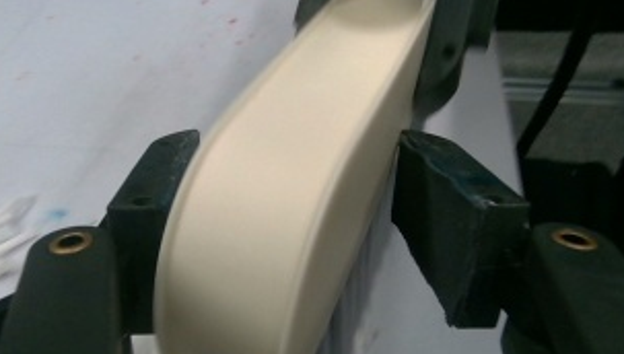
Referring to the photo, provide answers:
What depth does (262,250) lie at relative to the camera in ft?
0.238

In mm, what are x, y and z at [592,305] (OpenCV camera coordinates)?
(39, 18, 64)

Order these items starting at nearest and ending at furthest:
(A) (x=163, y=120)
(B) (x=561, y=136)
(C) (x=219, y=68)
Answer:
(A) (x=163, y=120)
(C) (x=219, y=68)
(B) (x=561, y=136)

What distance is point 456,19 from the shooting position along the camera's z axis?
116 mm

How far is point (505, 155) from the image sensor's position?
0.763ft

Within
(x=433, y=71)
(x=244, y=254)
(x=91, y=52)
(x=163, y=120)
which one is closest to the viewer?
(x=244, y=254)

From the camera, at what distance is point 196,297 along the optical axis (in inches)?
2.90

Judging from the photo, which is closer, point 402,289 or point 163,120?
point 402,289

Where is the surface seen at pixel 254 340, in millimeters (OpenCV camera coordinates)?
(-10, 28, 76)

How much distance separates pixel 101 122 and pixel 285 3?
161 millimetres

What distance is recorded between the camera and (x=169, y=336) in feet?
0.256

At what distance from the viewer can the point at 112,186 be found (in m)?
0.233

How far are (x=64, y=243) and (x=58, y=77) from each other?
274 mm

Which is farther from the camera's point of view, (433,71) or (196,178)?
(433,71)

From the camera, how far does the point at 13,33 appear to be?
1.109ft

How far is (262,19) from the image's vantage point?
32.5 centimetres

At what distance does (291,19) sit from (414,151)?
250 mm

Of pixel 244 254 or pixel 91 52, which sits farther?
pixel 91 52

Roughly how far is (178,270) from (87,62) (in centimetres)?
28.6

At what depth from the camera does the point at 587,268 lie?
0.238ft

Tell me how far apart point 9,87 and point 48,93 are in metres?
0.034

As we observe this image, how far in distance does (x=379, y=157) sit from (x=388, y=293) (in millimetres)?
108

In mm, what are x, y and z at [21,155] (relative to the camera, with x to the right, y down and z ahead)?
(-173, -13, 252)
